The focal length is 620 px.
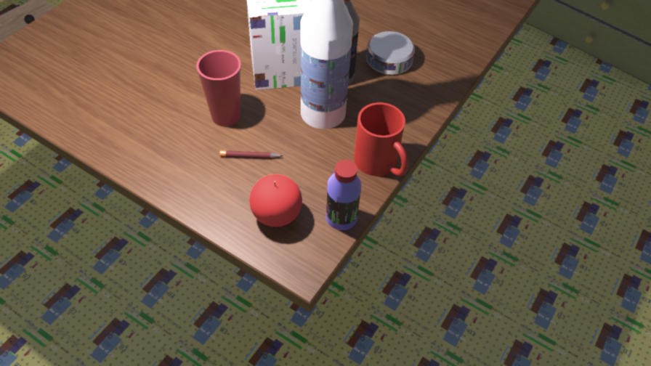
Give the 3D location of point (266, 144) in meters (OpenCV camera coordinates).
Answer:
(-0.096, -0.062, 1.002)

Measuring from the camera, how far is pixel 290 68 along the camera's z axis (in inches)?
41.32

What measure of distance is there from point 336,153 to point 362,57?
0.779 ft

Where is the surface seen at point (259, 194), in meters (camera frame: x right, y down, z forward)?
(-0.091, 0.017, 0.863)

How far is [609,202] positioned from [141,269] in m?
1.57

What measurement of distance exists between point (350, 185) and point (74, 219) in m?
1.46

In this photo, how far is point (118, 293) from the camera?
73.57 inches

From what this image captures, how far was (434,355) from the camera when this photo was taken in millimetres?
1782

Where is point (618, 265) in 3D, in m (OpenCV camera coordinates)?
(0.937, 0.264, 1.984)

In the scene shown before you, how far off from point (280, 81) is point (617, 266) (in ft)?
4.69

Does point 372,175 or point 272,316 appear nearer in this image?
point 372,175

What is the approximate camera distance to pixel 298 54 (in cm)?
102.9

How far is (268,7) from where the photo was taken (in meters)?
0.97

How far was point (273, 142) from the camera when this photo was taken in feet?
3.30

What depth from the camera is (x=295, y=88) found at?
1.08 metres

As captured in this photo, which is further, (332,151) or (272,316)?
(272,316)

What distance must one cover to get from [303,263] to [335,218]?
7.9cm

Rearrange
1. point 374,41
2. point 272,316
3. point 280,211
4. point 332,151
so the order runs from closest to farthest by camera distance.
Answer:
1. point 280,211
2. point 332,151
3. point 374,41
4. point 272,316

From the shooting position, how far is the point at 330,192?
851 millimetres

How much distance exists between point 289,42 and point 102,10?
43.0 centimetres

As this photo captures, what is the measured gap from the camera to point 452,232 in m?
2.04

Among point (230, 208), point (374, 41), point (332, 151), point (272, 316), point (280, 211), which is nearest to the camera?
point (280, 211)

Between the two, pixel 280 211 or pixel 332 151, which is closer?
pixel 280 211
